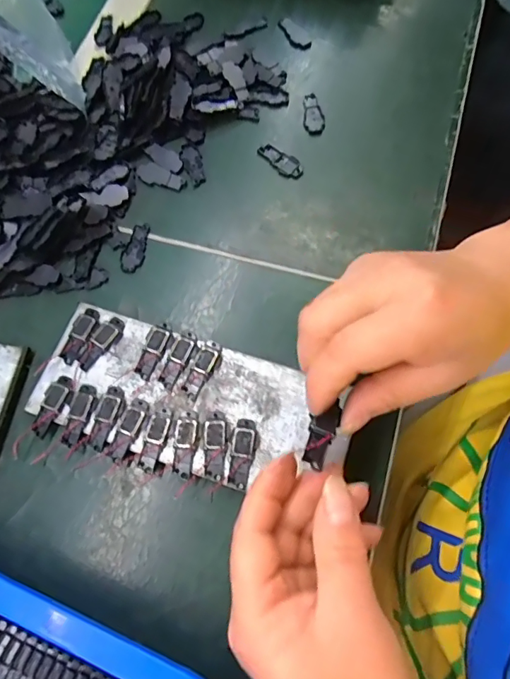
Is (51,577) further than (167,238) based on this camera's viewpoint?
No

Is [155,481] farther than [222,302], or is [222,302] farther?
[222,302]

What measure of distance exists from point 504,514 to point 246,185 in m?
0.27

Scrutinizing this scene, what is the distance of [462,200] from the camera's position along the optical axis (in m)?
0.69

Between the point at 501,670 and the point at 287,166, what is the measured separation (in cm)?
32.6

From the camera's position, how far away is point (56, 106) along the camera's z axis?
359 millimetres

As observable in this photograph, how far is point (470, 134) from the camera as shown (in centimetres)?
62.9

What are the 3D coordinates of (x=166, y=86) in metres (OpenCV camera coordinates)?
(-0.073, -0.210, 0.370)

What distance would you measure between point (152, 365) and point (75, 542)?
112 millimetres

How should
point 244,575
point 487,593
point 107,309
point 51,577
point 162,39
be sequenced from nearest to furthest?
point 244,575
point 487,593
point 51,577
point 107,309
point 162,39

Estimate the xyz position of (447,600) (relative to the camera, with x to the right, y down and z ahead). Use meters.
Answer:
(0.115, 0.156, 0.267)

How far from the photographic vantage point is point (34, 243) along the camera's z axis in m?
0.32

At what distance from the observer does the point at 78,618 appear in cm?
20.8

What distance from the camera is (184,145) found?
14.05 inches

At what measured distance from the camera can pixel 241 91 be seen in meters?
0.36

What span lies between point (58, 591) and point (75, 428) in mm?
89

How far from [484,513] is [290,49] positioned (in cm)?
38.8

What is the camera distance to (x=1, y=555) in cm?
26.1

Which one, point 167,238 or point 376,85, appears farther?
point 376,85

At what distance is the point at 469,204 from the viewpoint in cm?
69.3

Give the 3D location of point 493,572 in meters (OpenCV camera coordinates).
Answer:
(0.122, 0.119, 0.228)

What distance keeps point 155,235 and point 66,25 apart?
0.27m

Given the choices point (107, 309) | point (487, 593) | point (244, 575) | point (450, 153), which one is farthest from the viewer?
point (450, 153)
